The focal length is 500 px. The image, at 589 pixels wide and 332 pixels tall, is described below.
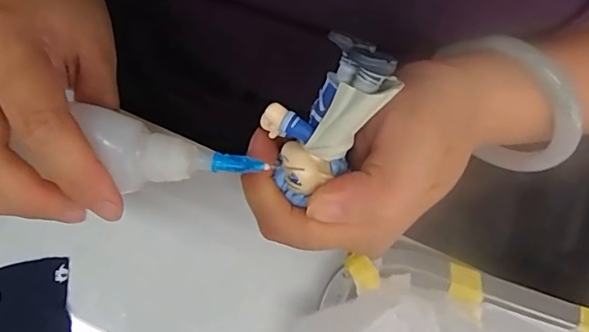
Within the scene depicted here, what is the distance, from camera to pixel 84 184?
5.96 inches

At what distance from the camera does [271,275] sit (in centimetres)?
26.6

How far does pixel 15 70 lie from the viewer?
140 millimetres

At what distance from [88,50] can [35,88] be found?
4.2cm

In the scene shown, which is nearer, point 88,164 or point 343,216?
point 88,164

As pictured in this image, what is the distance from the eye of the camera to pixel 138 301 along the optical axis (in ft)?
0.864

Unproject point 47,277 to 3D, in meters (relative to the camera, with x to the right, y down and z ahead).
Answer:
(-0.136, 0.062, 0.254)

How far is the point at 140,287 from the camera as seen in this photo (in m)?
0.267

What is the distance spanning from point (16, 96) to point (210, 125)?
0.671 feet

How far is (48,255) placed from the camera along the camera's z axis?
257 millimetres

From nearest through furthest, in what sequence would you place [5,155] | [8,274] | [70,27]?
[5,155] < [70,27] < [8,274]

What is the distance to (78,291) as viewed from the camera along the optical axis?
0.842ft

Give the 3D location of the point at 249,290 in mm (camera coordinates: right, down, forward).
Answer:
(-26, 65, 265)

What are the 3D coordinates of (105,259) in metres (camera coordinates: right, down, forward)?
(-0.107, 0.053, 0.266)

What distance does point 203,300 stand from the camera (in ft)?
0.874

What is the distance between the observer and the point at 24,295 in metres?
0.249

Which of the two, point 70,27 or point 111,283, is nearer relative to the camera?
point 70,27

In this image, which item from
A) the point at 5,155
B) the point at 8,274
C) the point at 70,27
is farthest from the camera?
the point at 8,274

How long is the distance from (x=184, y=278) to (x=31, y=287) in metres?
0.085

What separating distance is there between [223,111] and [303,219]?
0.181 meters

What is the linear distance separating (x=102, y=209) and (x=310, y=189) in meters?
0.072

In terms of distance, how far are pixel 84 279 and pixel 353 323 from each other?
142 mm

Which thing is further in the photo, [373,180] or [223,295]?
[223,295]
